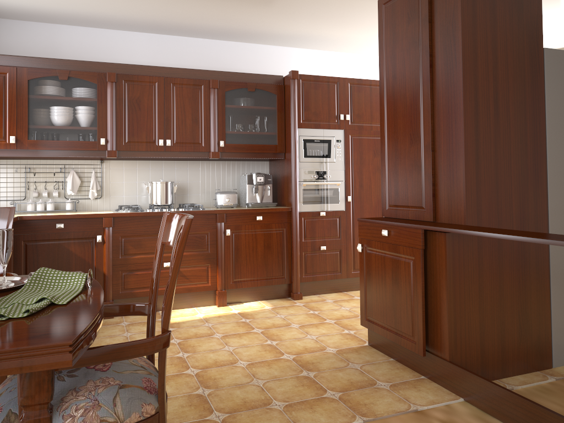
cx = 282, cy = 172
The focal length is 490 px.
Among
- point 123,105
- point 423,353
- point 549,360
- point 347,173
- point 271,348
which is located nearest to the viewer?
point 423,353

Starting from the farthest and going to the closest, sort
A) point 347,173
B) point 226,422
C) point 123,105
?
1. point 347,173
2. point 123,105
3. point 226,422

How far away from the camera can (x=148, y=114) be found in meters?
4.06

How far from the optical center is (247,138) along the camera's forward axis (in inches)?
172

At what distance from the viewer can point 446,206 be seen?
2581mm

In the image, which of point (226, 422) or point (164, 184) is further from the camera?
point (164, 184)

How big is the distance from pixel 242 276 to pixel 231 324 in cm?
68

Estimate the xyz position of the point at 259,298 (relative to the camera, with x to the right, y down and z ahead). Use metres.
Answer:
(-0.20, 1.10, 4.27)

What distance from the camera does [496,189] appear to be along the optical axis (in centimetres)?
253

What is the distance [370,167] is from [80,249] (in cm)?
266

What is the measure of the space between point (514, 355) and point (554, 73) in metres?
1.54

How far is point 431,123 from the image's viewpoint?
2.67 meters

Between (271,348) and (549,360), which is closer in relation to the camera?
(549,360)

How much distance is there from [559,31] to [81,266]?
15.6 feet

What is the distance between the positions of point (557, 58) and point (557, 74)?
90mm

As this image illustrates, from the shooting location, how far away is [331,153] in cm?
455

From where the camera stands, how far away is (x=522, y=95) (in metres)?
2.61

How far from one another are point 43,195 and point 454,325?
3.39m

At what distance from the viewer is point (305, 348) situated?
9.88 feet

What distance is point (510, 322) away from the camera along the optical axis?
2.54 m

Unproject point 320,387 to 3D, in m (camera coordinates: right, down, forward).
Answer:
(0.19, 1.07, 2.43)

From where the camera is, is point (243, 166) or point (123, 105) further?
point (243, 166)

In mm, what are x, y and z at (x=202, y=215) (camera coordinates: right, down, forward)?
(-667, 356, 4079)
